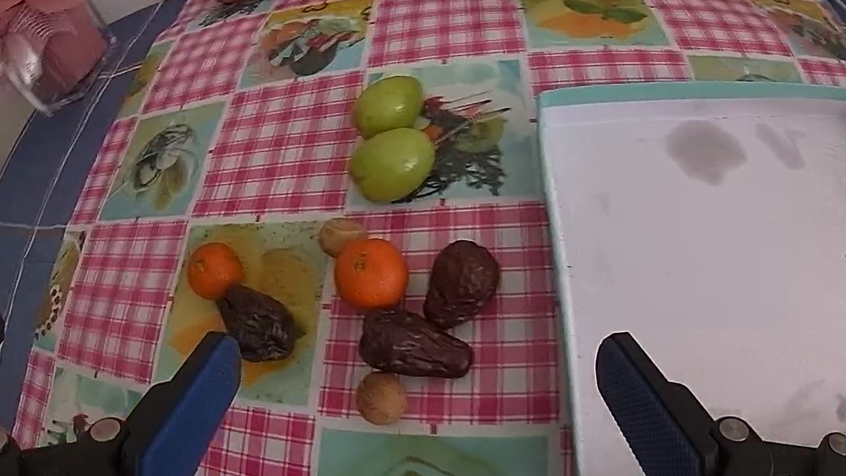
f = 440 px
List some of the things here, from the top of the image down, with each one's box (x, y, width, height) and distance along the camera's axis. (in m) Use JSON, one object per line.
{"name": "orange fruit", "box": [334, 238, 75, 71], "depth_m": 0.215}
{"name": "brown dried date", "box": [423, 240, 78, 89], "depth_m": 0.204}
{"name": "orange fruit", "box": [186, 243, 58, 57], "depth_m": 0.239}
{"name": "brown dried date", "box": [217, 284, 86, 78], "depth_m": 0.210}
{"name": "brown dried date", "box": [359, 309, 115, 69], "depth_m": 0.194}

